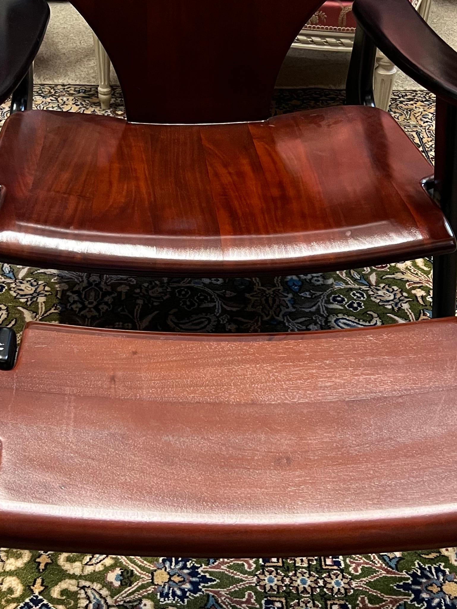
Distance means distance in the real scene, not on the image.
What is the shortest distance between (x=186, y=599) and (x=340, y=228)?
599 mm

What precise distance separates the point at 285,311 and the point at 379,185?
51 centimetres

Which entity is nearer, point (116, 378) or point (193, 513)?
point (193, 513)

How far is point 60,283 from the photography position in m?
1.84

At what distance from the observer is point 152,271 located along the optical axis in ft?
3.92

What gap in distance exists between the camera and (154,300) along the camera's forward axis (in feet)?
5.95

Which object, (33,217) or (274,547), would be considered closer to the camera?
(274,547)

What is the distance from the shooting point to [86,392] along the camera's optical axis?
101 centimetres

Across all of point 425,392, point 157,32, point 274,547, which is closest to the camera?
point 274,547

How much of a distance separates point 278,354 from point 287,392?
3.0 inches

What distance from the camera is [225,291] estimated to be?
72.8 inches

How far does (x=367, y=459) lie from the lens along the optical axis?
937mm

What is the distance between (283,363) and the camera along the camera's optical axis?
1.07 meters

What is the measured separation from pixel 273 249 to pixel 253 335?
151 mm

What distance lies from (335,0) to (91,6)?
87 cm

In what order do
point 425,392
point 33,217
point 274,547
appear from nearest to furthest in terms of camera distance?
point 274,547 < point 425,392 < point 33,217

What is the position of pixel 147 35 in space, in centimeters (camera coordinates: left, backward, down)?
(15, -149, -49)

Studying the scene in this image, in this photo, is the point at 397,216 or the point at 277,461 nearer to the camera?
the point at 277,461

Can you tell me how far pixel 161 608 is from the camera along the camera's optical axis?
4.09 ft

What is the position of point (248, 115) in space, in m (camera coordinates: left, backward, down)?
(-0.04, -1.60, -0.37)

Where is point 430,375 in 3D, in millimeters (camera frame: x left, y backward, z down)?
(-251, -1049, 88)

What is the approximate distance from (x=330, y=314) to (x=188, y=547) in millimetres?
979

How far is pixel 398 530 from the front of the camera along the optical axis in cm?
86
